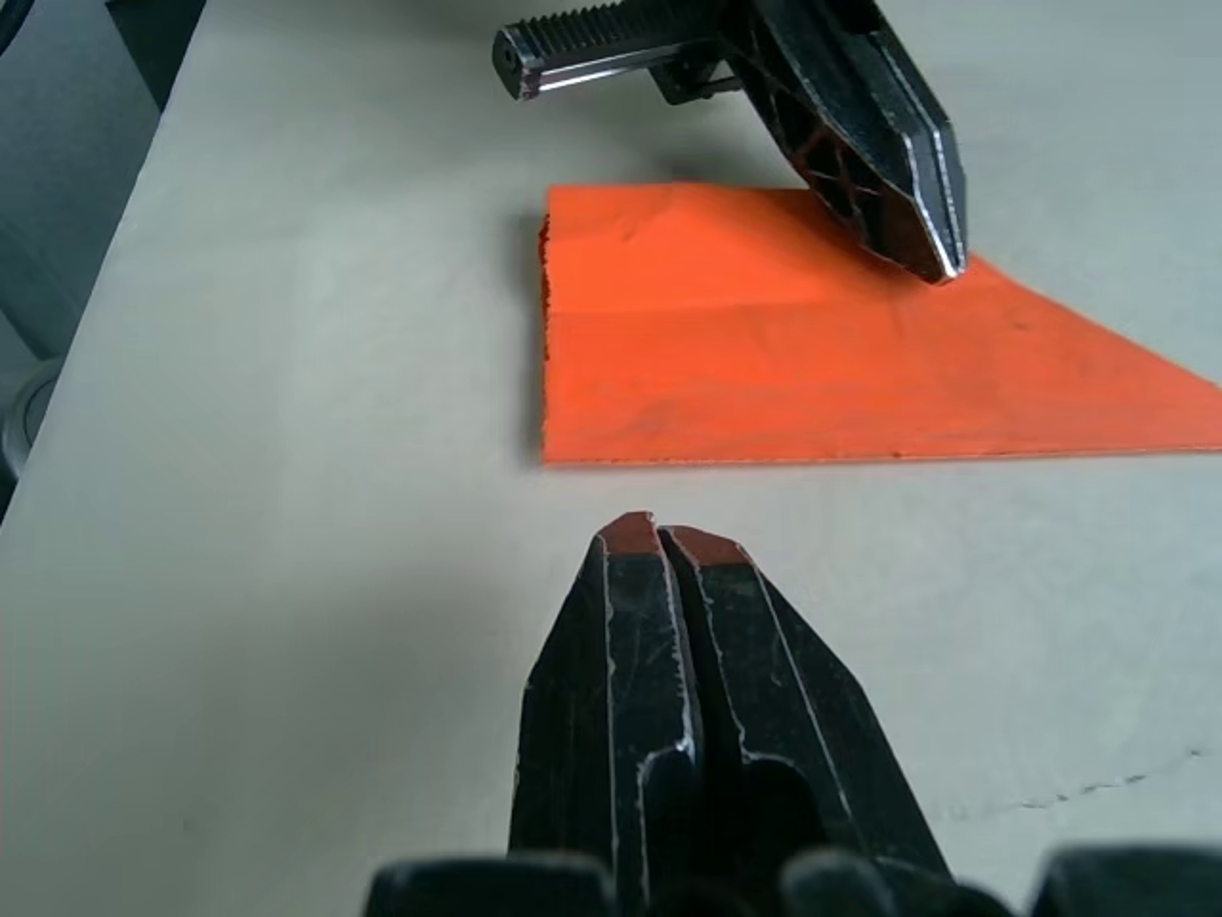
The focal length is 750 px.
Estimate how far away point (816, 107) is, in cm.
15.1
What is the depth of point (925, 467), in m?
0.138
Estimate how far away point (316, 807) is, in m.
0.105
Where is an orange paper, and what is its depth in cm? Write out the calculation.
Position in the image: (722, 329)
Edges: (547, 323), (1093, 323)
Apparent span = 1093 − 547 = 546 px
Real span ≈ 11.5 cm
Depth = focal length × real span ÷ apparent span = 750 × 11.5 ÷ 546 = 15.8 cm
